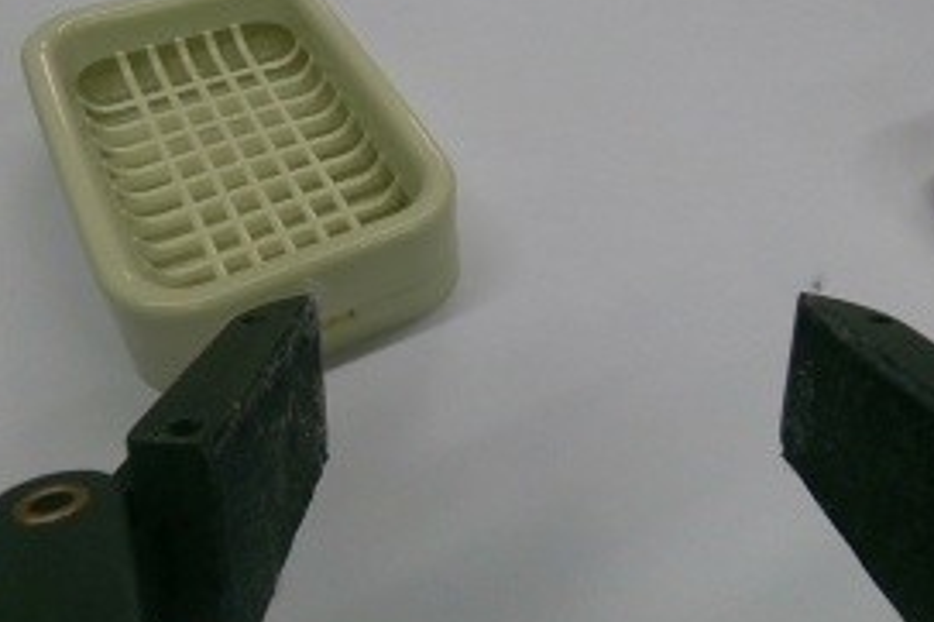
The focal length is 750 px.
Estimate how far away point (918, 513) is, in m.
0.076
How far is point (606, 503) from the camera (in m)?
0.168
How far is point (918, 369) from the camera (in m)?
0.080
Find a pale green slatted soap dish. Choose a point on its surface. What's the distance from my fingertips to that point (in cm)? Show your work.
Where the fingertips would meet: pixel (541, 352), depth: about 11.4 cm
Pale green slatted soap dish: pixel (255, 173), depth: about 20.4 cm
Ahead = object depth - fingertip depth = 20.4 - 11.4 = 9.0 cm
Right of the fingertips: about -7.0 cm
Down from the fingertips: about -4.3 cm
Total distance = sqrt(ahead^2 + right^2 + down^2) = sqrt(9.0^2 + (-7.0)^2 + (-4.3)^2) = 12.2 cm
